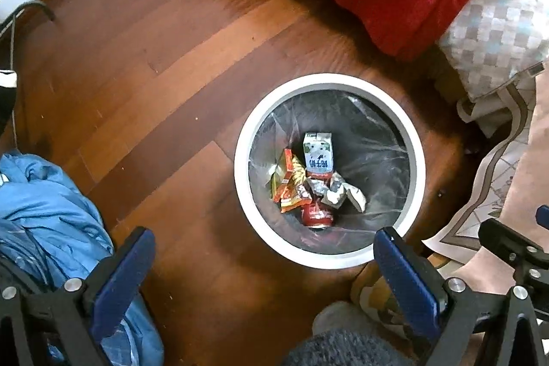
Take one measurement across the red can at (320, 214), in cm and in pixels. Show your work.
True size ≈ 5.6 cm
Endpoints: (302, 214), (332, 214)
Size in the image = 332 - 302 = 30 px
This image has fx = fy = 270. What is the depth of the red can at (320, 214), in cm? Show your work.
Distance = focal length * true size / size in the image = 270 * 5.6 / 30 = 50.4 cm
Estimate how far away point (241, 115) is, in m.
0.603
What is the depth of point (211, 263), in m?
0.515
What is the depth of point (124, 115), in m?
0.603
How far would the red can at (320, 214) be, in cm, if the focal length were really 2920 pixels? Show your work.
Distance = focal length * true size / size in the image = 2920 * 5.6 / 30 = 545.1 cm
